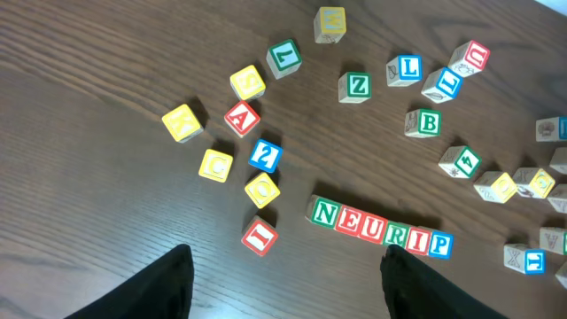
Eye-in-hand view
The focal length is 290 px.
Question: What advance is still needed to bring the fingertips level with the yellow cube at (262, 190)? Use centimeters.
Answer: About 19.9 centimeters

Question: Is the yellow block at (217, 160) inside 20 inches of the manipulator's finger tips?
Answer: Yes

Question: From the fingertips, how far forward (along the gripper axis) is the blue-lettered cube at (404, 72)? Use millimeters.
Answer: About 286 millimeters

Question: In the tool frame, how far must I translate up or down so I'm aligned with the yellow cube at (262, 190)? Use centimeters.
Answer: Down 9.8 centimeters

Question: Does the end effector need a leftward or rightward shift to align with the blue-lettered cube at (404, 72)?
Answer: Right

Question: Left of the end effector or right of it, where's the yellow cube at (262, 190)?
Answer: Left

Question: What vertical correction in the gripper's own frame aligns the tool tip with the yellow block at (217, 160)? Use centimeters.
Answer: Down 6.5 centimeters

